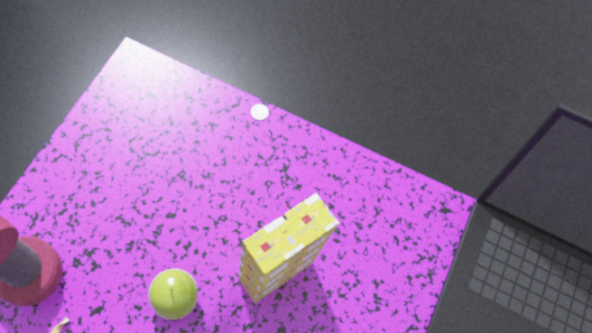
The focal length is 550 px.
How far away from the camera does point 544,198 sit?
749 millimetres

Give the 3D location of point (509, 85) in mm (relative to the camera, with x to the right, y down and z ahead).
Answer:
(648, -248, 1703)

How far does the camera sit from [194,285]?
67.6cm

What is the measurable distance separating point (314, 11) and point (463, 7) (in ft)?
1.612

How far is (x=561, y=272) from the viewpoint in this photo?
77.4cm

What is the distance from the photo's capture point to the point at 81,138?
776 mm

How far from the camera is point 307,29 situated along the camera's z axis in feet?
5.566

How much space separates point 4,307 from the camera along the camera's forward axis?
676 mm

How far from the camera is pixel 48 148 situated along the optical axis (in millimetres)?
764

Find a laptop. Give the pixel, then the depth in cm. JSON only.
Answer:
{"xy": [564, 261], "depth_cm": 78.0}

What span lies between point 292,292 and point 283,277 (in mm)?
64

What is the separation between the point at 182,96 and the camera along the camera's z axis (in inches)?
32.38

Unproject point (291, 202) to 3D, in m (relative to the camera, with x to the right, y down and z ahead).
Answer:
(-0.006, 0.051, 0.778)

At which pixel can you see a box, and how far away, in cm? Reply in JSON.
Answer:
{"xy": [285, 247], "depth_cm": 56.3}

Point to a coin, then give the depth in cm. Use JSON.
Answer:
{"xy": [259, 112], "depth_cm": 82.5}
